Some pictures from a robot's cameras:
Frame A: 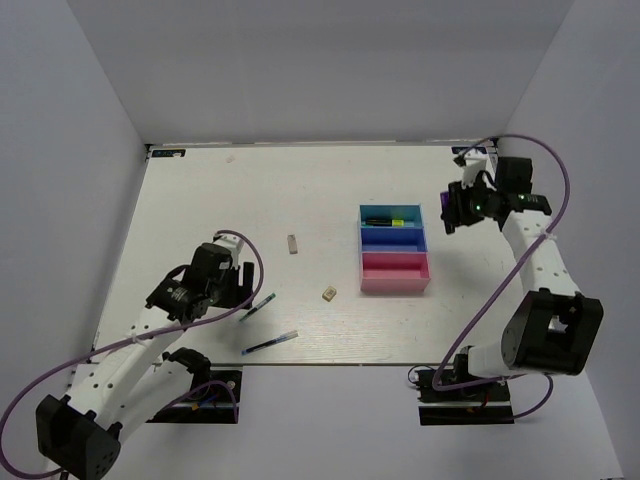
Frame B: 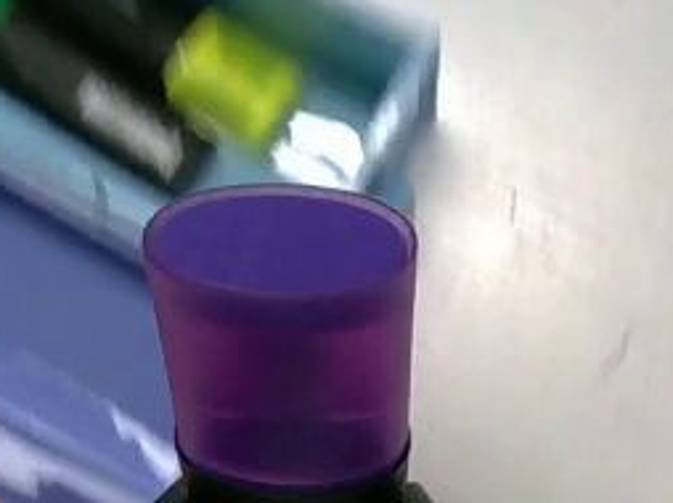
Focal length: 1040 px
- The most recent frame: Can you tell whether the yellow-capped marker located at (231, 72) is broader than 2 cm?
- Yes.
